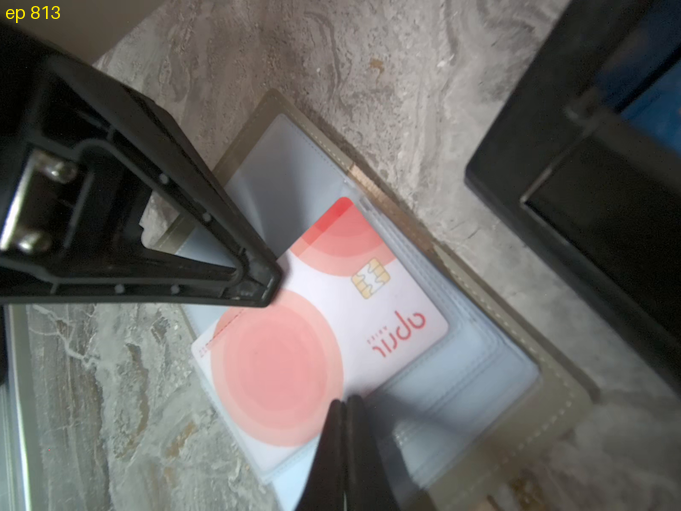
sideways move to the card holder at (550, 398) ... 5.8 centimetres right
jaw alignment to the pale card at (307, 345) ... 1.2 centimetres left, 1.3 centimetres up
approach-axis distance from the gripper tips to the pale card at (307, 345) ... 1.6 centimetres
